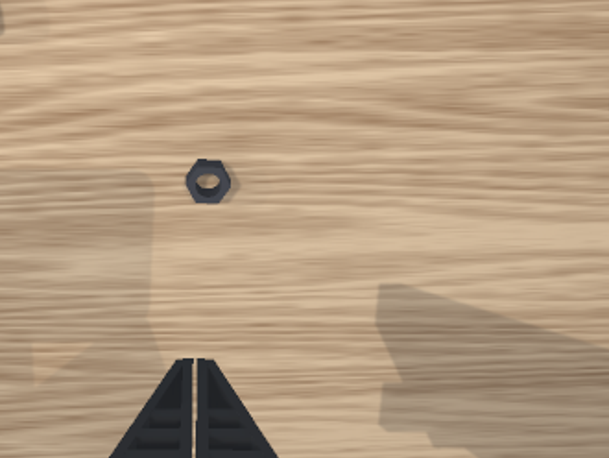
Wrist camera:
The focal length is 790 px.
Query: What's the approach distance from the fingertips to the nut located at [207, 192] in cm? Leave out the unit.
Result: 10.9
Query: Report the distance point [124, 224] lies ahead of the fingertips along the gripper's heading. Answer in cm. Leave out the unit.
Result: 11.2
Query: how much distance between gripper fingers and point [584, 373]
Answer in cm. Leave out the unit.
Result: 20.1
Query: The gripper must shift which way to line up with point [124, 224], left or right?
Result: left
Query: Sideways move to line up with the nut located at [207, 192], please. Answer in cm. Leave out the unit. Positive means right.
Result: 0.3
